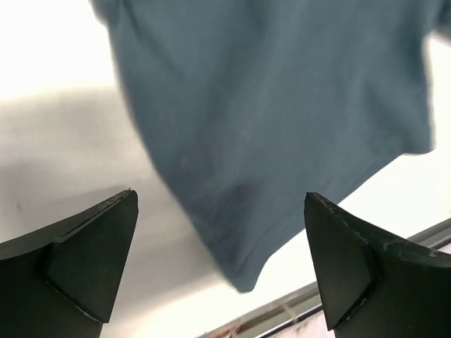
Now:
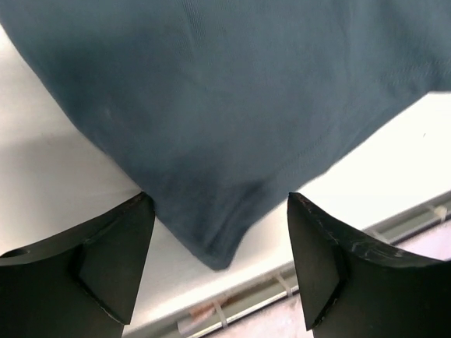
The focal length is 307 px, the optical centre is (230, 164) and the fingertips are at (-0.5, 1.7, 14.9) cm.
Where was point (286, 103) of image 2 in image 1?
[302, 158]
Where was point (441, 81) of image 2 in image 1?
[409, 147]
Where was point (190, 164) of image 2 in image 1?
[233, 200]
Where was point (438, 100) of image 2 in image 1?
[408, 160]
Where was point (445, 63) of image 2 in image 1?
[411, 134]
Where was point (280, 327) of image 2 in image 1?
out of view
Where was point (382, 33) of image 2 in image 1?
[368, 112]
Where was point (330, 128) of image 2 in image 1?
[332, 178]
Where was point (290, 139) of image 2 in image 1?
[304, 185]
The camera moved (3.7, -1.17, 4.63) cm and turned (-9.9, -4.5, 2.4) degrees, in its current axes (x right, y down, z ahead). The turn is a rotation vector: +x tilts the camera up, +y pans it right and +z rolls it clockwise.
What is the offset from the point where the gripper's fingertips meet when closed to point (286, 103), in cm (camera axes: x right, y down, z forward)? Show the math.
In image 1: (302, 158)
Lens distortion: small
Without the rotation = (302, 158) rotated by (9.9, 4.5, -2.4) degrees = (328, 100)
Disparity in x = 328 - 286 = 42 px
Pixels from centre = 328 - 230 = 98 px
Depth = (focal length × move right - pixels from centre × move ahead) / disparity = (307 × 3.7 - 98 × 4.63) / 42 = (1135.9 - 453.74) / 42 = 682.16 / 42 = 16.2 cm
Right of the camera = (x - centre x) × depth / focal length = (286 - 230) × 16.2 / 307 = 3.0 cm
Down from the camera = (y - centre y) × depth / focal length = (103 - 164) × 16.2 / 307 = -3.2 cm
From the fingertips = (right, down, depth) - fingertips = (3.0, -3.2, 16.2) - (-0.5, 1.7, 14.9) = (3.5, -4.9, 1.3) cm
Between the fingers? no
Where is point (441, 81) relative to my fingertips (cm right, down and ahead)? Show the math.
In image 1: (409, 147)
Lens distortion: small
Without the rotation = (409, 147) rotated by (9.9, 4.5, -2.4) degrees = (447, 82)
Disparity in x = 447 - 441 = 6 px, too small to triangulate
Estimated depth ≈ 18.0 cm
Right of the camera ≈ 12.6 cm
Down from the camera ≈ -4.9 cm
From the fingertips = (right, down, depth) - fingertips = (12.6, -4.9, 18.0) - (-0.5, 1.7, 14.9) = (13.1, -6.6, 3.1) cm
Between the fingers? no
